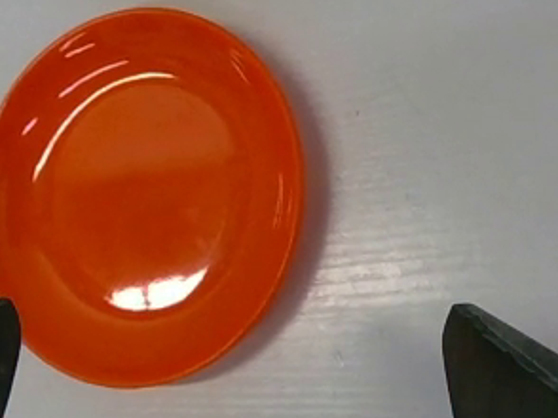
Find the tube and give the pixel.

I can't spot any tube.

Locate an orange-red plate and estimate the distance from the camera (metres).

(135, 194), 0.305 metres

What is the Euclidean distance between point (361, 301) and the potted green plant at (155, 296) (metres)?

I can't spot any potted green plant.

